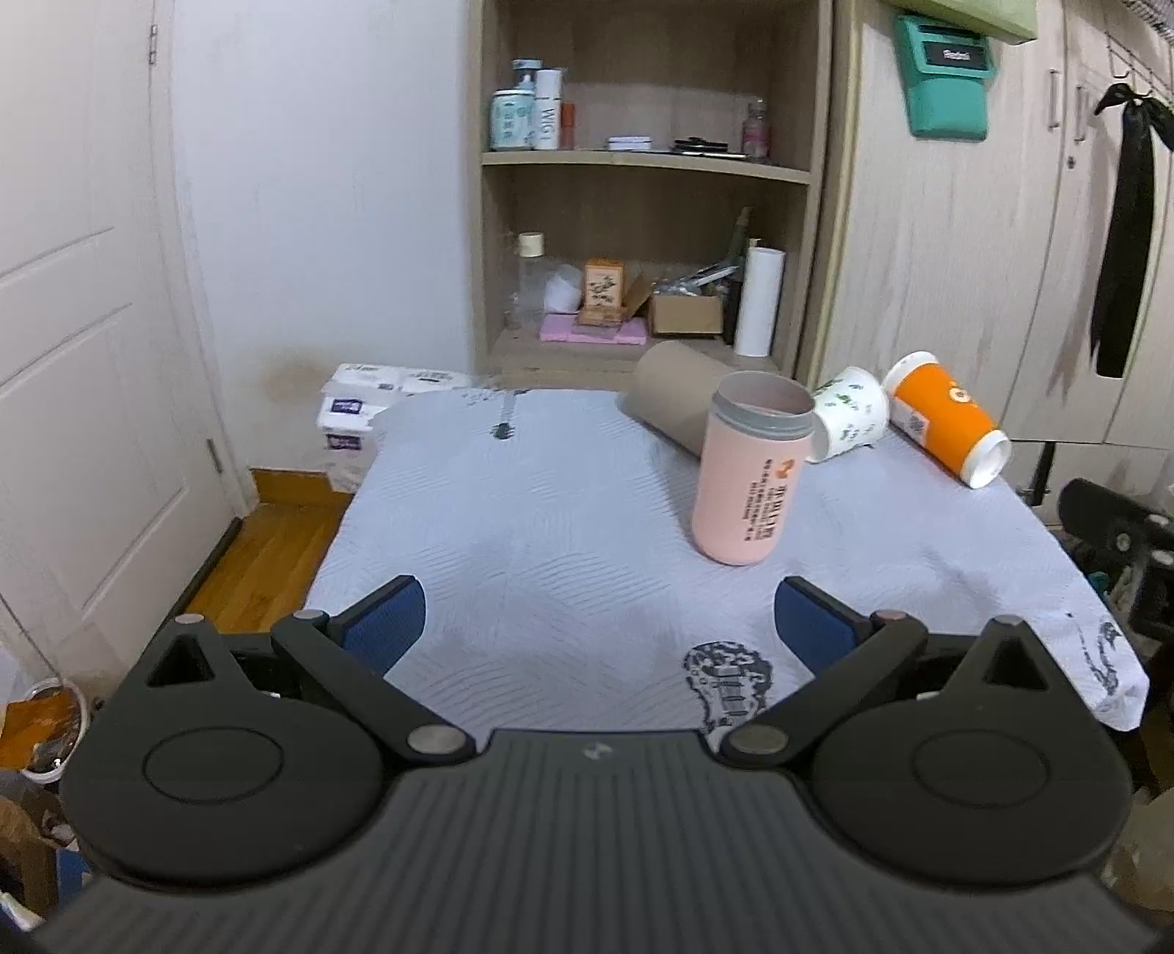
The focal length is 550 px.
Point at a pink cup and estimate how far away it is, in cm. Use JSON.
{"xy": [760, 425], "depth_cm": 28.0}
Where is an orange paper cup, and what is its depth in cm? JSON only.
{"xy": [935, 412], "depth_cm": 44.3}
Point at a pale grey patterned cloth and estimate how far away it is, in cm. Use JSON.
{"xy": [577, 607], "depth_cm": 30.6}
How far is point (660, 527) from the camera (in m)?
0.37
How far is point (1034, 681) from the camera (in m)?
0.07
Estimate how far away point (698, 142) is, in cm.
77.0
